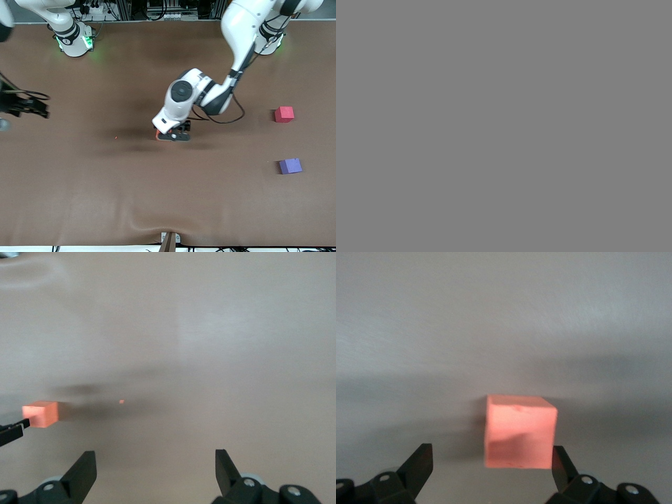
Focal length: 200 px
According to the camera on the gripper, do we move up or down to point at the orange block at (x=520, y=432)? Up
Give the lateral move that would center the gripper on the orange block at (x=520, y=432). I need it in inches. 0.9 in right
